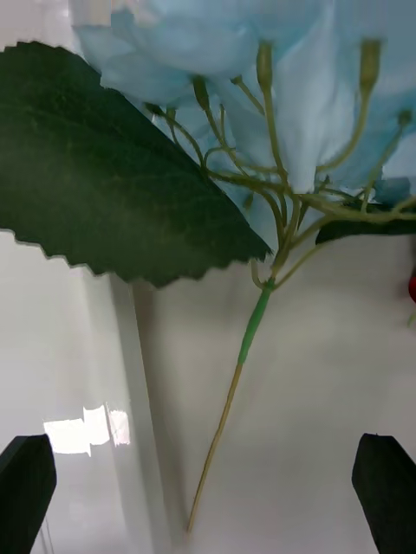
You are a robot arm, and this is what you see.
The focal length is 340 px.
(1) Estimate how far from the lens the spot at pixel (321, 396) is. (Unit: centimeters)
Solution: 20.1 centimeters
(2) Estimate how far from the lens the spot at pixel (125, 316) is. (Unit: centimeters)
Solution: 18.7 centimeters
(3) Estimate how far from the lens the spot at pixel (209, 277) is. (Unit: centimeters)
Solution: 18.9 centimeters
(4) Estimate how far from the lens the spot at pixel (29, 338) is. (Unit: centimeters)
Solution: 18.3 centimeters
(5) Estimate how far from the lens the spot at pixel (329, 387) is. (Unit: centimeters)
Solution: 20.1 centimeters
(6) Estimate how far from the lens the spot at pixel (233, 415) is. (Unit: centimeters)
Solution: 20.1 centimeters
